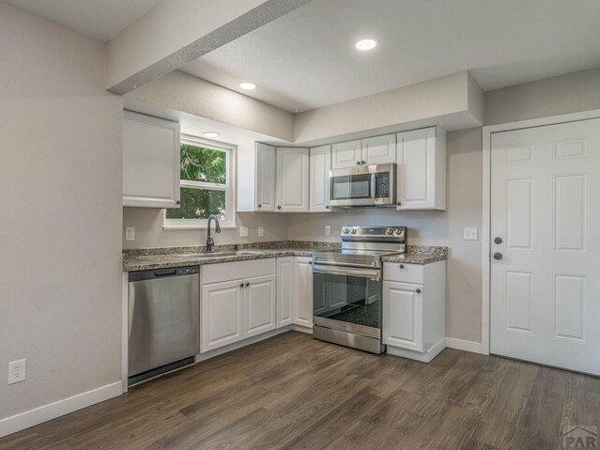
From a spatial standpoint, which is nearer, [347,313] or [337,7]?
[337,7]

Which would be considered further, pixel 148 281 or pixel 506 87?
pixel 506 87

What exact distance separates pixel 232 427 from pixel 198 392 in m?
0.53

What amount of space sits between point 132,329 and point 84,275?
20.3 inches

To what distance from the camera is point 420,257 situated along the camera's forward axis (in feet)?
10.3

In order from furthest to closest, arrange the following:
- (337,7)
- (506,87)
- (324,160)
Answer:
(324,160)
(506,87)
(337,7)

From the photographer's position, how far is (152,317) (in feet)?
8.55

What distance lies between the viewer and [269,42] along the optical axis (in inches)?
93.5

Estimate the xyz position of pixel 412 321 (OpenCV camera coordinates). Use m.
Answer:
(0.97, 0.83, 3.04)

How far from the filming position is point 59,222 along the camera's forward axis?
2.17m

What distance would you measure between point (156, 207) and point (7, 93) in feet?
4.08

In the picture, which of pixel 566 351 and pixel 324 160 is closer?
pixel 566 351

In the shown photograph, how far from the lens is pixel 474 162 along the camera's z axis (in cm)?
331

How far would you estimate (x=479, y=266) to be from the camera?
10.8 feet

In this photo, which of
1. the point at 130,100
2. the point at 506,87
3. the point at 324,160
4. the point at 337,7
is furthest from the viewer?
the point at 324,160

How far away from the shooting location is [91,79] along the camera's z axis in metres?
2.31

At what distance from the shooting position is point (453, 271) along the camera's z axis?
3414 millimetres

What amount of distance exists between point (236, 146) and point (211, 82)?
107 centimetres

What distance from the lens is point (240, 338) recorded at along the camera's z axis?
10.7 ft

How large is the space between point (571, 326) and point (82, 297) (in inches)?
145

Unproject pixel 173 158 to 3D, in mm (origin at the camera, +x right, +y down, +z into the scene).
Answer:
(-1109, -583, 3094)

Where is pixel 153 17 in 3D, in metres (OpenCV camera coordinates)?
(-0.83, -1.18, 2.01)

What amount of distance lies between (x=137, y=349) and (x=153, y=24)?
212 centimetres
